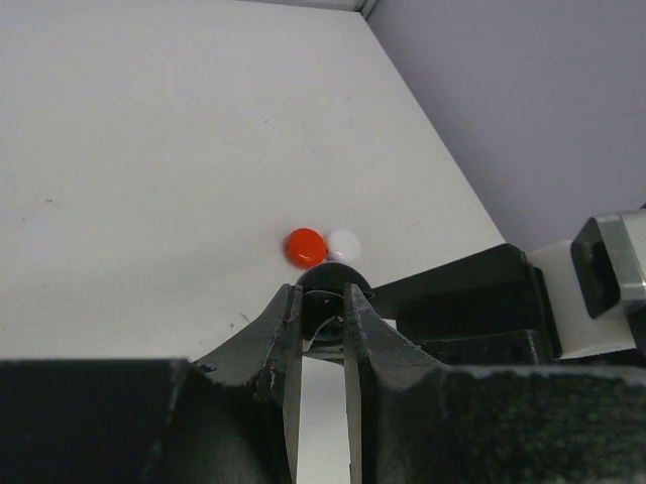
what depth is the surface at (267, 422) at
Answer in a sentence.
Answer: The distance from the camera to the surface at (267, 422) comes out to 6.9 centimetres.
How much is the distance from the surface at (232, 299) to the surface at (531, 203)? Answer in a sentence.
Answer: The distance of the surface at (232, 299) from the surface at (531, 203) is about 53.3 centimetres.
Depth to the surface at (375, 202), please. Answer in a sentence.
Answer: Along the camera's viewing axis, the surface at (375, 202) is 57.1 centimetres out.
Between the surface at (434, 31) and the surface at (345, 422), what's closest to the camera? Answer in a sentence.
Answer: In the comparison between the surface at (434, 31) and the surface at (345, 422), the closer to the camera is the surface at (345, 422).
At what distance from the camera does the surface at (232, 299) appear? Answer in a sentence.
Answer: In camera coordinates, the surface at (232, 299) has a depth of 41.1 centimetres.
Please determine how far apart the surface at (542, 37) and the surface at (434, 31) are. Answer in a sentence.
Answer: The estimated distance from the surface at (434, 31) to the surface at (542, 37) is 19.4 centimetres.
